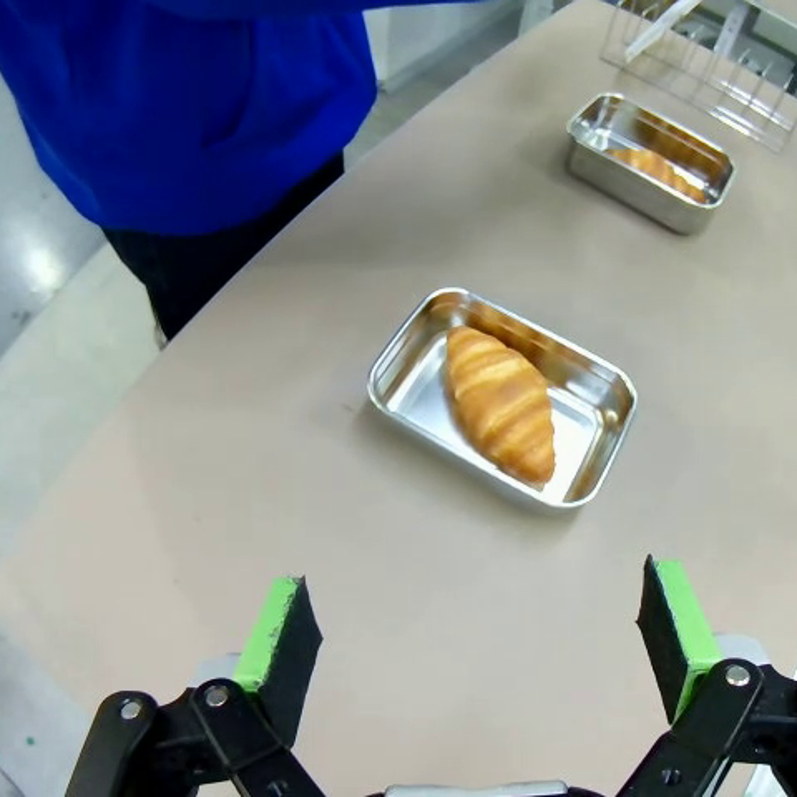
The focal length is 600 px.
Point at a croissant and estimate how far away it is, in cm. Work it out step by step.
Pixel: (500, 402)
Edges: (454, 410), (548, 401)
Size in the image = sqrt((548 - 454)^2 + (410 - 401)^2) = 94 px
Real size: about 7.3 cm
Distance = focal length * real size / size in the image = 600 * 7.3 / 94 = 46.6 cm
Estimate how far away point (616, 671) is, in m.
0.41
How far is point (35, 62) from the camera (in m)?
0.30
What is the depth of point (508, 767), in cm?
36.7
